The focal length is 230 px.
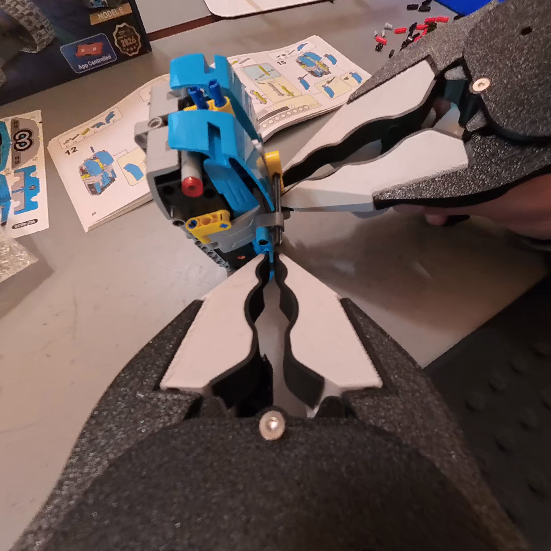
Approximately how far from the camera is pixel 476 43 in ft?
0.343

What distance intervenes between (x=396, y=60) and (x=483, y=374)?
197mm

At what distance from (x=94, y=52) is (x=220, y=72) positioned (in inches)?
12.29

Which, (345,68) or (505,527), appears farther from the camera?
(345,68)

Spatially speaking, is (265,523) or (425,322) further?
(425,322)

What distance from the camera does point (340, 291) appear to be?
0.193 metres

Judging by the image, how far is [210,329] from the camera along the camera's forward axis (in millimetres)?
81

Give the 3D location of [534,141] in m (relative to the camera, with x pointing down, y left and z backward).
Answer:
(-0.054, -0.104, -0.093)

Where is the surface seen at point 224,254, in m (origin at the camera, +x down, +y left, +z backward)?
(-0.014, 0.035, -0.156)

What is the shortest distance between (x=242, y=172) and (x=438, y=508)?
0.382 ft

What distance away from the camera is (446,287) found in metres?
0.195

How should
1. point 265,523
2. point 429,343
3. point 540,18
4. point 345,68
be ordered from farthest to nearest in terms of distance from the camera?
point 345,68, point 429,343, point 540,18, point 265,523

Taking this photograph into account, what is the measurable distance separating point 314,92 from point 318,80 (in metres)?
0.027

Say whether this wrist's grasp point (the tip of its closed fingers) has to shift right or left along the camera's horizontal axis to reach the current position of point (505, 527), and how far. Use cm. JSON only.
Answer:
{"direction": "right", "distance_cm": 4.1}

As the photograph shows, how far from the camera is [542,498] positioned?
12.9cm

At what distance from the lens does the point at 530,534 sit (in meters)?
0.124

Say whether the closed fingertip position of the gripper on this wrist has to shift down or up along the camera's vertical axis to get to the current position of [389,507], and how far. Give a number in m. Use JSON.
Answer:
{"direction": "down", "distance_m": 0.055}

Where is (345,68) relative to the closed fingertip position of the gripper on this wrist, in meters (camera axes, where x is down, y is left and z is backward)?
(-0.249, -0.089, -0.141)

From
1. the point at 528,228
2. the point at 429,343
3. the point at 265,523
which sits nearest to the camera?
the point at 265,523

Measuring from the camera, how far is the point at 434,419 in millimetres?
57

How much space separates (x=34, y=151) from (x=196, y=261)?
22.3 centimetres

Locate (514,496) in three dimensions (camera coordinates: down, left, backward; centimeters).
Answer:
(12.3, -13.4, -12.9)

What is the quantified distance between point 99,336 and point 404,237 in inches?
10.58

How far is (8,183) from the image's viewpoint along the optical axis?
0.228 m

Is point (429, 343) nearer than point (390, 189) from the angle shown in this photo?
No

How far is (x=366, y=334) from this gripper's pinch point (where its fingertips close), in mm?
87

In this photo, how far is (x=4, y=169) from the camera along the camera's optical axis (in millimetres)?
235
